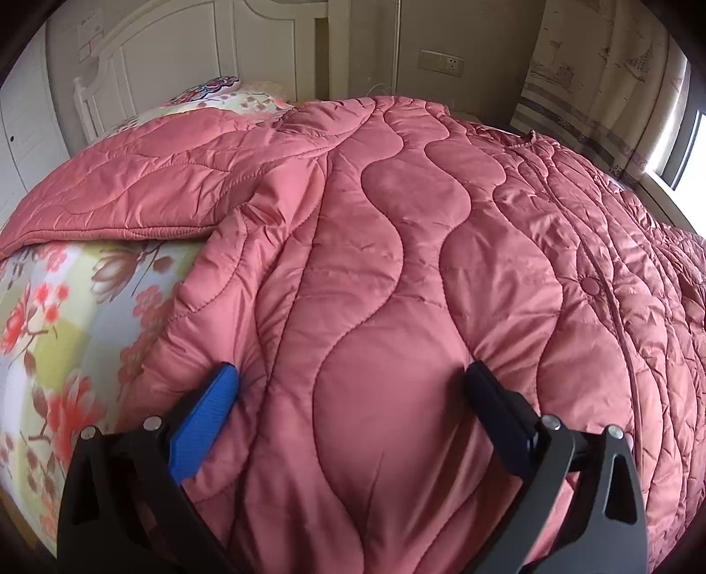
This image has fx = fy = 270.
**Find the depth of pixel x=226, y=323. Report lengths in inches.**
4.0

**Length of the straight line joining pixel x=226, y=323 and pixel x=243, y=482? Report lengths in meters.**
0.062

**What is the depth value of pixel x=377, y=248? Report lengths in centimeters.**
13.0

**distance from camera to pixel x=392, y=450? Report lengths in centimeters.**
8.1

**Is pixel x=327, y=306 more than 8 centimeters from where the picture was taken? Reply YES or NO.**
YES

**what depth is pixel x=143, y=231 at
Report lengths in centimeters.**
13.2

